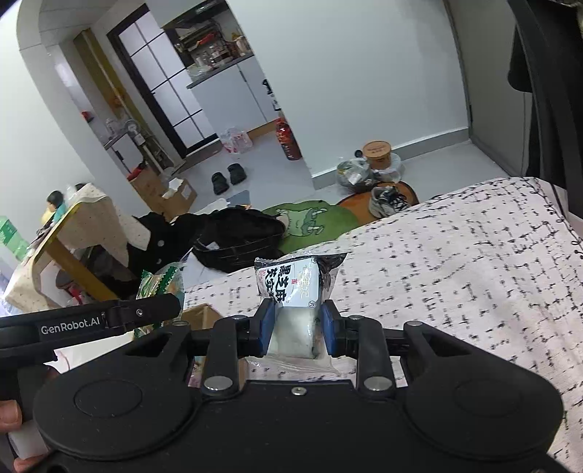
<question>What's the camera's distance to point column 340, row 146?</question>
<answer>Approximately 131 cm.</answer>
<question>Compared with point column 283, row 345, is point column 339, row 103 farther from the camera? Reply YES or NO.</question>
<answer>YES</answer>
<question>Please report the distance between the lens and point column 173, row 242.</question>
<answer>Its depth is about 139 cm.</answer>
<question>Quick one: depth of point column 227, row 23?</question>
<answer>It's about 202 cm away.</answer>
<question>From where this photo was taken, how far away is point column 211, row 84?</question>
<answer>205 cm from the camera.</answer>
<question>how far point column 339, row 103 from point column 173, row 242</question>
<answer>approx 112 cm</answer>
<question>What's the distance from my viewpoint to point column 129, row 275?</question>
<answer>About 133 cm.</answer>
